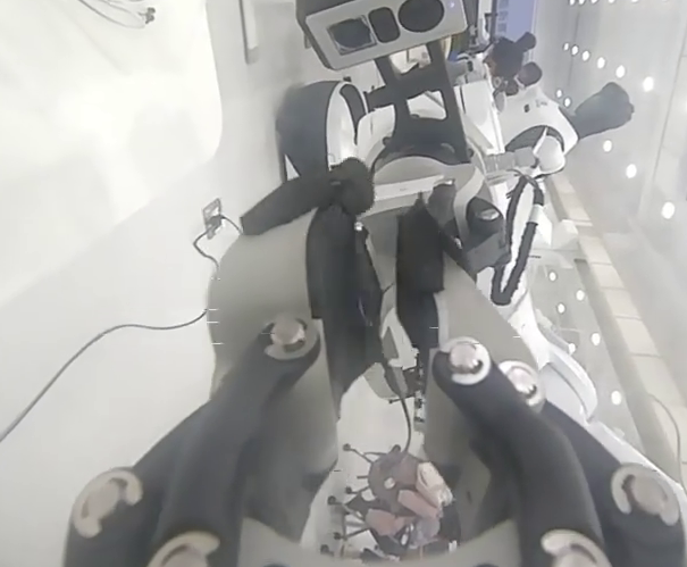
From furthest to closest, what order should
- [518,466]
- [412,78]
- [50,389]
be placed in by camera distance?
[50,389]
[412,78]
[518,466]

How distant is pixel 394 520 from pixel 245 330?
3613mm

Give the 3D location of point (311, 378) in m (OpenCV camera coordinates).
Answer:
(-0.005, 0.016, 0.095)

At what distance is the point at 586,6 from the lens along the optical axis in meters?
5.938

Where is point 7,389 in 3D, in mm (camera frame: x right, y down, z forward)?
(-689, 207, 1164)

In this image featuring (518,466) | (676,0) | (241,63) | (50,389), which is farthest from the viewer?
(676,0)

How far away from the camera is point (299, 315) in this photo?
0.373 feet

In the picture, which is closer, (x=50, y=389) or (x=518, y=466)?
(x=518, y=466)

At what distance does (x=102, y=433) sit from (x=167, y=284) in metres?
0.435

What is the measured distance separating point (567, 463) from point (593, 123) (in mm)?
2227

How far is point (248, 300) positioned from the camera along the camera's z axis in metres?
0.115

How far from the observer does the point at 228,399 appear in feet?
0.292

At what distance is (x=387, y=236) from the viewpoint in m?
0.208

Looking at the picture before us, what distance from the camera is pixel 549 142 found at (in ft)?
6.281

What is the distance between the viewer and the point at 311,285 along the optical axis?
11.4 cm

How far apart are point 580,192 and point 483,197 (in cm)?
765.2

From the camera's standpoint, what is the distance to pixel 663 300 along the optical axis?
5.882 meters

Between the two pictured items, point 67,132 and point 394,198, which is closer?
point 394,198

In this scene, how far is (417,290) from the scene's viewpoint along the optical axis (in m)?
0.116

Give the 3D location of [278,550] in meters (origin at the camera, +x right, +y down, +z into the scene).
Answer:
(-0.007, 0.033, 0.069)

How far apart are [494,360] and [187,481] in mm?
54

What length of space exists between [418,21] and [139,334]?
4.908 feet

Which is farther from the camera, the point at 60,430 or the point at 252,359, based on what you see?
the point at 60,430
